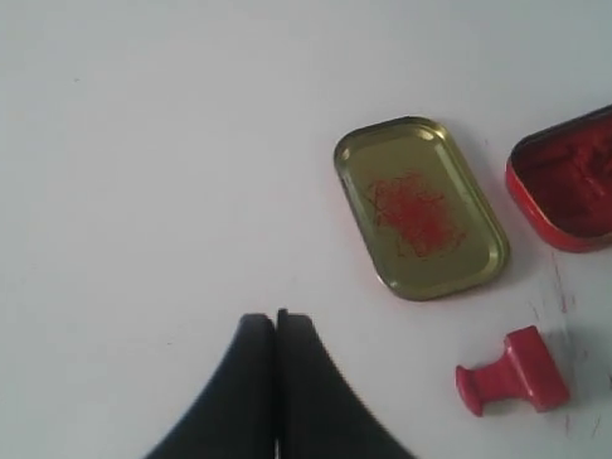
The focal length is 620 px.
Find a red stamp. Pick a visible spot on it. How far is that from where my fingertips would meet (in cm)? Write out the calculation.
Where the fingertips would meet: pixel (274, 359), depth ≈ 12.0 cm
Red stamp: pixel (514, 373), depth ≈ 34.5 cm
Forward = object depth - fingertip depth = 34.5 - 12.0 = 22.5 cm
Right of the fingertips ≈ 13.5 cm
Down from the fingertips ≈ 6.7 cm
Distance = sqrt(forward^2 + right^2 + down^2) = sqrt(22.5^2 + 13.5^2 + 6.7^2) = 27.1 cm
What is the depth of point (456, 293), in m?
0.385
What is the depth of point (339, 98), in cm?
48.0
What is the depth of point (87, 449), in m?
0.360
